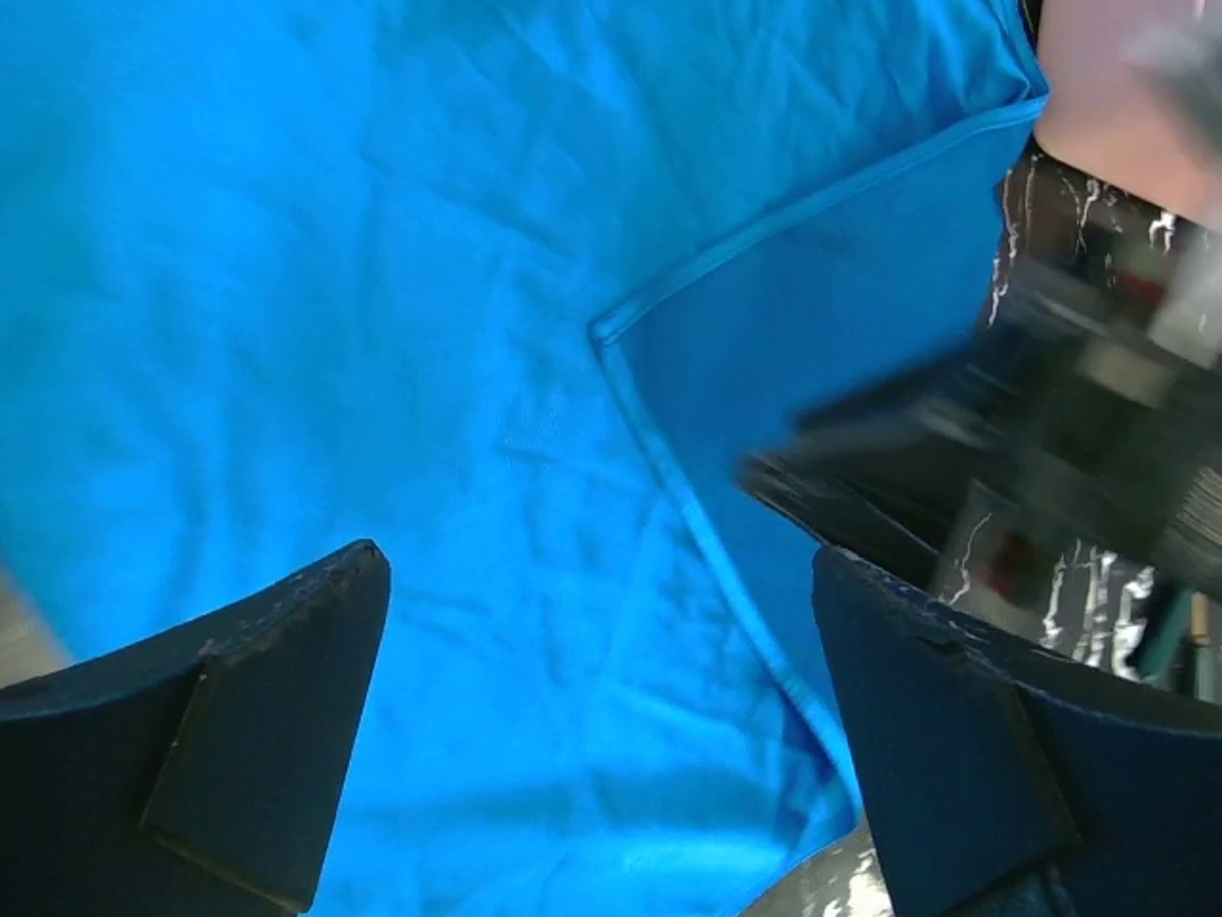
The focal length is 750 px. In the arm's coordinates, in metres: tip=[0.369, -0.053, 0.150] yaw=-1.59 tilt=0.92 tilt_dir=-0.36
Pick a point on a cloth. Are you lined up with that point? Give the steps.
Cloth: pixel (319, 237)
Going straight down, the gripper lands at: (458, 510)
Error right in the image ≈ -0.048 m
Error up in the image ≈ 0.092 m
Image right, in the arm's axes = (cos(yaw), sin(yaw)) = (cos(-1.59), sin(-1.59)) = (-0.019, -1.000)
Image up, in the arm's axes = (-sin(yaw), cos(yaw)) = (1.000, -0.019)
Move = error right × image right + error up × image up = -0.048 × (-0.019, -1.000) + 0.092 × (1.000, -0.019) = (0.093, 0.046) m
Target = tip + move = (0.369, -0.053) + (0.093, 0.046) = (0.462, -0.007) m
Distance to move = √(0.093² + 0.046²) = 0.104 m
Lined up (within 0.02 m)? 0.104 ≥ 0.02, so no
